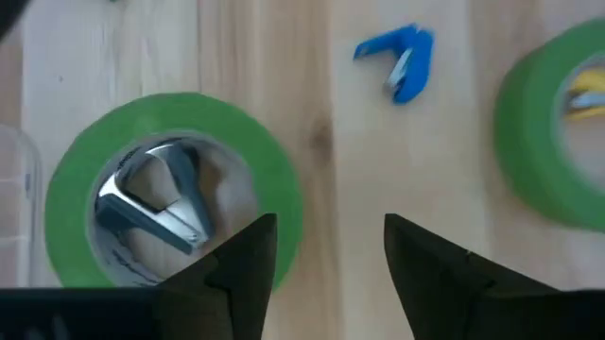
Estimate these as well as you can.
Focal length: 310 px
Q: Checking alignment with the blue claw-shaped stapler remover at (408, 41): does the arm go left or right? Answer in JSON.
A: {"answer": "right"}
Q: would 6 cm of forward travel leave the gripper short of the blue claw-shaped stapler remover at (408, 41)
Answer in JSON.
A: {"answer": true}
